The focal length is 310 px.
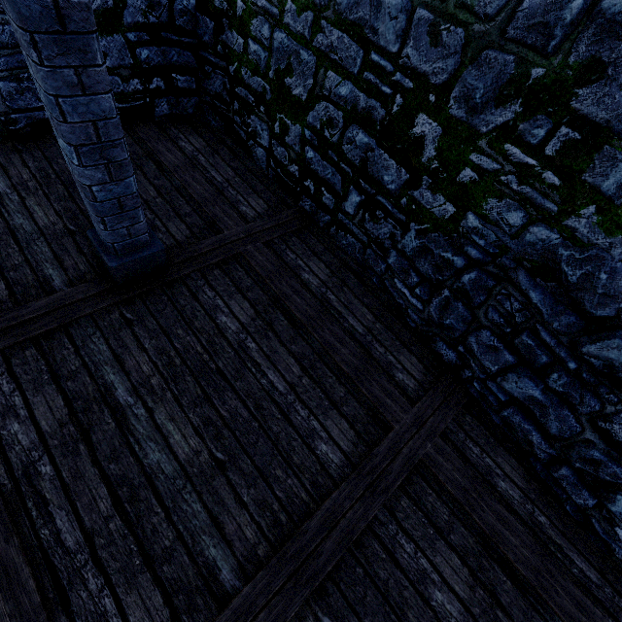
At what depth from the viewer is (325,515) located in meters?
2.50

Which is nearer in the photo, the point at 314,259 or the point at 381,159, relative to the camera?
the point at 381,159

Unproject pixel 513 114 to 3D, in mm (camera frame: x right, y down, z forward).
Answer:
(1511, -1467, 2318)

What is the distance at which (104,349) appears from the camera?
9.36 ft

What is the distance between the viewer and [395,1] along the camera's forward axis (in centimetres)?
256

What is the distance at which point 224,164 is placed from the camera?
4754 millimetres

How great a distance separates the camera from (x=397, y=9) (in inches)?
101

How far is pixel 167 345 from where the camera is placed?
3.01 meters

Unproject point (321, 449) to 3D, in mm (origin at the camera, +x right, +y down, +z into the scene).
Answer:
(92, 1251, 2809)

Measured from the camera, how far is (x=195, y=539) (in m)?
2.26

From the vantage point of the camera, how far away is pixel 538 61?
210 centimetres

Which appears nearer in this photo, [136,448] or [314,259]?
[136,448]

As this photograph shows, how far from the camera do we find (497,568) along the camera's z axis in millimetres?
2611

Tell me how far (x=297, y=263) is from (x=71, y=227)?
2583 mm

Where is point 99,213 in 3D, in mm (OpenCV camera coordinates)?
(-1751, -809, 2576)

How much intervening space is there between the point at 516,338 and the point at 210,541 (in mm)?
3110

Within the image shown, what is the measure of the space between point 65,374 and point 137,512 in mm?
1307

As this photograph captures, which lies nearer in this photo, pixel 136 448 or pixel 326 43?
pixel 136 448

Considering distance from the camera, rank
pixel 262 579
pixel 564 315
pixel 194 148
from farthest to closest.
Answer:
pixel 194 148 > pixel 564 315 > pixel 262 579

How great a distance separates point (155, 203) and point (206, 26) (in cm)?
256

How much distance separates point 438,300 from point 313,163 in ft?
7.71

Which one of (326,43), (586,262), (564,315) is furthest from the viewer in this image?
(326,43)

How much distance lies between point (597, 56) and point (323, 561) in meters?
3.84
